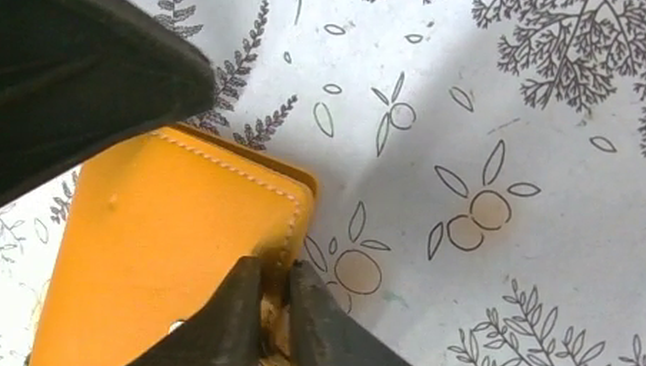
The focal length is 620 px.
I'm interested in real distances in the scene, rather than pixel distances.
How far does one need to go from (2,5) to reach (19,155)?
0.113ft

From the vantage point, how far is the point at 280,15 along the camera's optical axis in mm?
169

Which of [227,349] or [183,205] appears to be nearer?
[227,349]

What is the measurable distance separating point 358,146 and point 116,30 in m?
0.066

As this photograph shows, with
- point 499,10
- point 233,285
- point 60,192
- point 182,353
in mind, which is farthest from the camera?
point 60,192

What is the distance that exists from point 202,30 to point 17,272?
0.105m

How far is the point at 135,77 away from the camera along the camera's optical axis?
0.139m

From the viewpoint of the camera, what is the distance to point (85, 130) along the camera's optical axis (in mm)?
139

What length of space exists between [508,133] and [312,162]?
0.163 feet

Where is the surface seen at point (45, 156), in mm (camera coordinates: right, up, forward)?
(-62, 6, 134)

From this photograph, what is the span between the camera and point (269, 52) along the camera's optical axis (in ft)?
0.559

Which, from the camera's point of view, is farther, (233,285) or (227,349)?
(233,285)

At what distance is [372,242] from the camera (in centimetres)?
16.0

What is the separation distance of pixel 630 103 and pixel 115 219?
0.133 meters

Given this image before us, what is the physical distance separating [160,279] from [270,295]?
36 mm

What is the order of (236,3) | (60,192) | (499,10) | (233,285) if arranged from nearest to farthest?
(233,285), (499,10), (236,3), (60,192)

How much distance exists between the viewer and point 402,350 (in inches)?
6.19

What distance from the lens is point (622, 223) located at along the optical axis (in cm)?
14.0

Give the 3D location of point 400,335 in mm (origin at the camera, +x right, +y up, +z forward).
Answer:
(19, -39, 157)

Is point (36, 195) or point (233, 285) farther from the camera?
point (36, 195)

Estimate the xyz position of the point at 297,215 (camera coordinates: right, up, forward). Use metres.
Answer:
(-0.006, -0.008, 0.143)

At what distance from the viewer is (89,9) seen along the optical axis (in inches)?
4.77

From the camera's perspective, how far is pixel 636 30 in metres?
0.140
